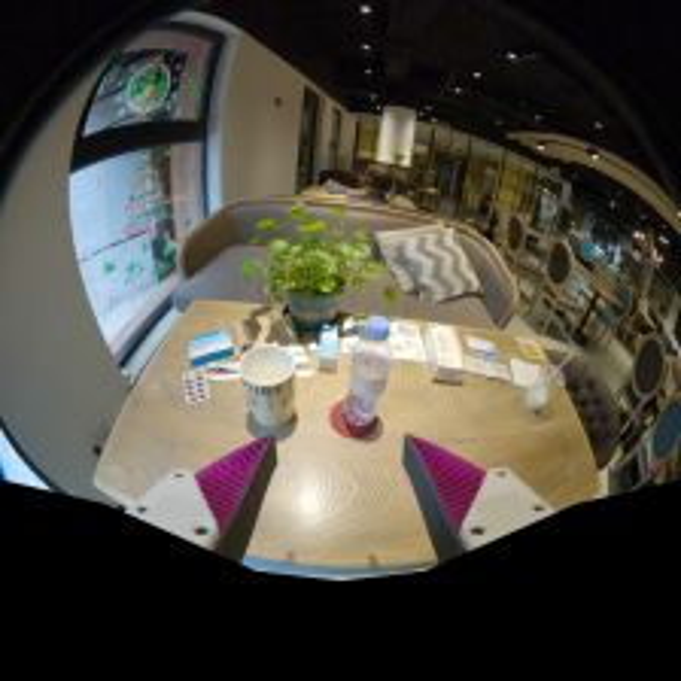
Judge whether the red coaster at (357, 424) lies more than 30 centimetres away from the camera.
Yes
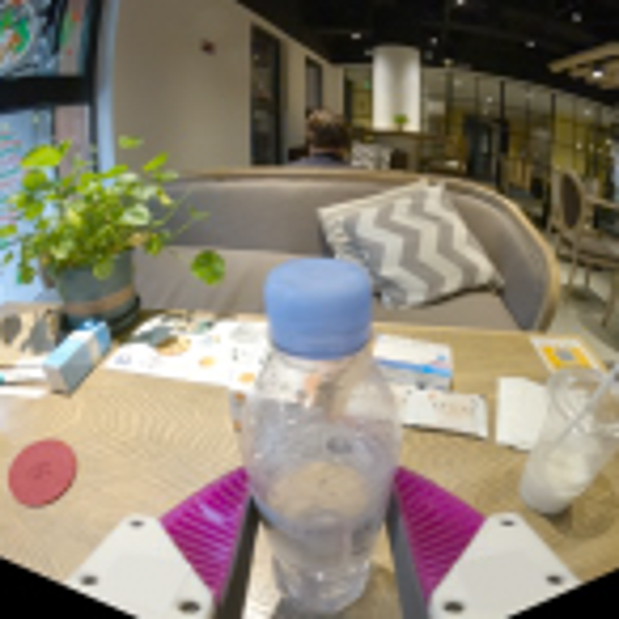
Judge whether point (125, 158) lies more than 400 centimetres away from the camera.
No
